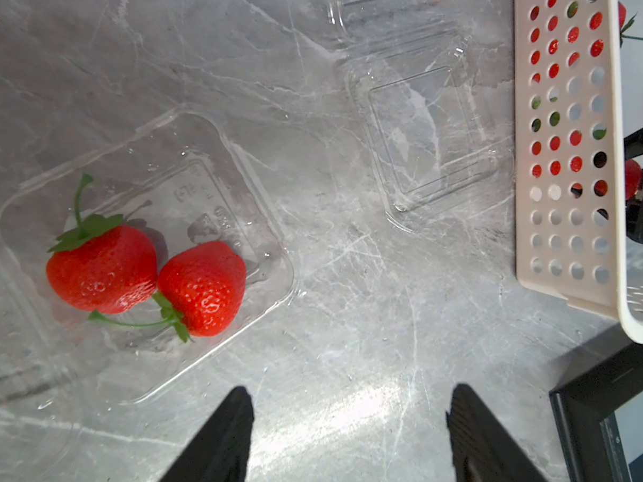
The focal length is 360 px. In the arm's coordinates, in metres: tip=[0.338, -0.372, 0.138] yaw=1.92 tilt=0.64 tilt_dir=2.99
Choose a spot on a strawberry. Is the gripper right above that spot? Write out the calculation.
Strawberry: pixel (100, 268)
Going straight down, the gripper lands at: (286, 312)
Offset right in the image ≈ -0.084 m
Offset up in the image ≈ 0.030 m
Image right, in the arm's axes = (cos(yaw), sin(yaw)) = (cos(1.92), sin(1.92)) = (-0.342, 0.940)
Image up, in the arm's axes = (-sin(yaw), cos(yaw)) = (-0.940, -0.342)
Move = offset right × image right + offset up × image up = -0.084 × (-0.342, 0.940) + 0.030 × (-0.940, -0.342) = (0.001, -0.089) m
New position = tip + move = (0.338, -0.372) + (0.001, -0.089) = (0.339, -0.461) m
Length of the move = √(0.001² + (-0.089)²) = 0.089 m
Lined up (within 0.02 m)? 0.089 ≥ 0.02, so no
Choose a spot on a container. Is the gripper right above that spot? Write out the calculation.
Container: pixel (174, 180)
Going straight down, the gripper lands at: (286, 312)
Offset right in the image ≈ -0.060 m
Offset up in the image ≈ 0.071 m
Image right, in the arm's axes = (cos(yaw), sin(yaw)) = (cos(1.92), sin(1.92)) = (-0.342, 0.940)
Image up, in the arm's axes = (-sin(yaw), cos(yaw)) = (-0.940, -0.342)
Move = offset right × image right + offset up × image up = -0.060 × (-0.342, 0.940) + 0.071 × (-0.940, -0.342) = (-0.046, -0.081) m
New position = tip + move = (0.338, -0.372) + (-0.046, -0.081) = (0.292, -0.453) m
Length of the move = √((-0.046)² + (-0.081)²) = 0.093 m
Lined up (within 0.02 m)? 0.093 ≥ 0.02, so no
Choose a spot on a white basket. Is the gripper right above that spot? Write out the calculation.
White basket: pixel (583, 238)
Going straight down, the gripper lands at: (286, 312)
Offset right in the image ≈ 0.159 m
Offset up in the image ≈ 0.039 m
Image right, in the arm's axes = (cos(yaw), sin(yaw)) = (cos(1.92), sin(1.92)) = (-0.342, 0.940)
Image up, in the arm's axes = (-sin(yaw), cos(yaw)) = (-0.940, -0.342)
Move = offset right × image right + offset up × image up = 0.159 × (-0.342, 0.940) + 0.039 × (-0.940, -0.342) = (-0.091, 0.136) m
New position = tip + move = (0.338, -0.372) + (-0.091, 0.136) = (0.247, -0.236) m
Length of the move = √((-0.091)² + 0.136²) = 0.164 m
Lined up (within 0.02 m)? 0.164 ≥ 0.02, so no
